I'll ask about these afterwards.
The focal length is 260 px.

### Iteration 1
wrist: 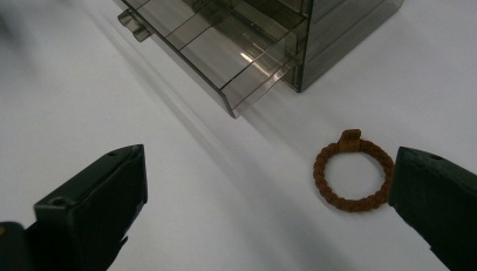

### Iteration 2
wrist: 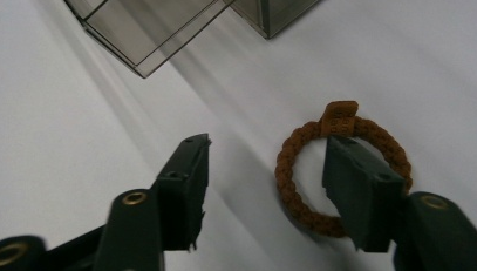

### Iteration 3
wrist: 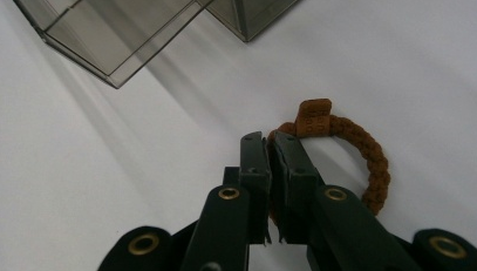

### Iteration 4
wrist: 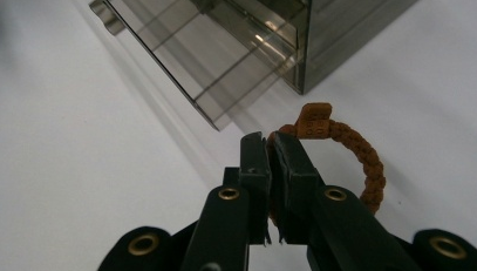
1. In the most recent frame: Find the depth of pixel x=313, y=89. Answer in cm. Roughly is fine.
It's roughly 18 centimetres from the lens.
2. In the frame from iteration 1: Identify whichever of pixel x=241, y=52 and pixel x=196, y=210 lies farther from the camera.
Probably pixel x=241, y=52.
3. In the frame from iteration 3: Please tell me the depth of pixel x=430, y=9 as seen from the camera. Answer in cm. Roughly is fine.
Depth: 13 centimetres.
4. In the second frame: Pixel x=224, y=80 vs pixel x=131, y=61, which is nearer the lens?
The nearer one is pixel x=131, y=61.
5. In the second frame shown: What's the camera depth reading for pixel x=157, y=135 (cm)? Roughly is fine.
Depth: 13 centimetres.
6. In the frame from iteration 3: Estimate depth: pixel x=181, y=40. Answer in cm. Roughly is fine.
14 centimetres.
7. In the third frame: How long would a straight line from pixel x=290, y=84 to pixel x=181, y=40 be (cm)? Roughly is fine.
I get 7 centimetres.
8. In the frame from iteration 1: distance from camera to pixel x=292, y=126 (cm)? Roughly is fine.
Approximately 20 centimetres.
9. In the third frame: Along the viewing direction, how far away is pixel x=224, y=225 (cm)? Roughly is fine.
Around 6 centimetres.
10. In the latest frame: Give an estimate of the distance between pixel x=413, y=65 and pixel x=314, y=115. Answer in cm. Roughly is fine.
~13 centimetres
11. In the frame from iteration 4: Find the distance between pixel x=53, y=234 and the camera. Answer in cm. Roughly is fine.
17 centimetres from the camera.
